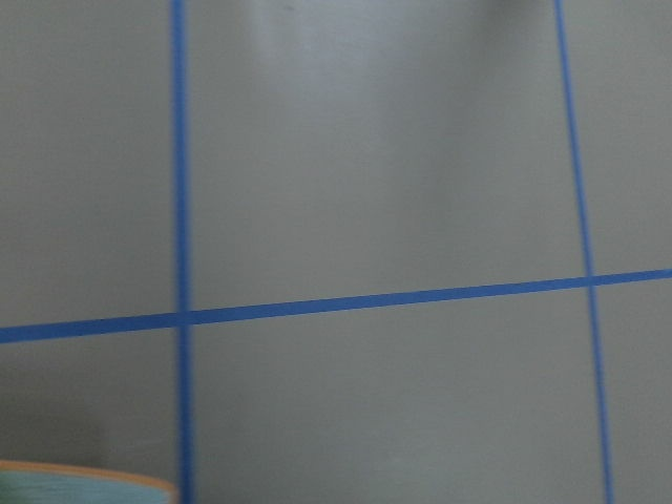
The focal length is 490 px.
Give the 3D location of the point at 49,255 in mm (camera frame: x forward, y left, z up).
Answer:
(323, 190, -1)

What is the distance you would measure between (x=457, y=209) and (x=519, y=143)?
10.9cm

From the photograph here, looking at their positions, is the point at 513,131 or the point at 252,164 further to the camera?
the point at 513,131

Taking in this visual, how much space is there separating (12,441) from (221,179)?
0.726 feet

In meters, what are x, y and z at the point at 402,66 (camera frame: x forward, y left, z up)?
(0.449, -0.061, 0.173)

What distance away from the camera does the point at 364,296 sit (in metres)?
0.413

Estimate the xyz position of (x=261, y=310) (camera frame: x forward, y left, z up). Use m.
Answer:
(0.377, 0.057, -0.043)

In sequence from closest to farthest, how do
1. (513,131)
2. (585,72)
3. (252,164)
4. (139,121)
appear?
(139,121), (252,164), (513,131), (585,72)

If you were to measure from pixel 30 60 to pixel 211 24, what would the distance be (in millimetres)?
130

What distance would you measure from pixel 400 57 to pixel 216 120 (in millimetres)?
185

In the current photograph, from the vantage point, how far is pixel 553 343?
0.493 meters

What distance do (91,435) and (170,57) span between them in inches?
10.79

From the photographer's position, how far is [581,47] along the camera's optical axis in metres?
0.548

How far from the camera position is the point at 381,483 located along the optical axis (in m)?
0.404

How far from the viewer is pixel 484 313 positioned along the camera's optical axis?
0.462 m

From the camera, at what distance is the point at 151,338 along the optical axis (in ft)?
1.126

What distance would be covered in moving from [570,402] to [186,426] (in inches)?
14.83

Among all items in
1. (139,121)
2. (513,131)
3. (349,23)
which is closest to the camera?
(139,121)

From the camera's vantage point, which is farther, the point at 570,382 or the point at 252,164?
the point at 570,382

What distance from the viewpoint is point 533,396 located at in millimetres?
476

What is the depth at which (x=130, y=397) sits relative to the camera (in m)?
0.335

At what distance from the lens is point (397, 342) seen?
0.422 meters
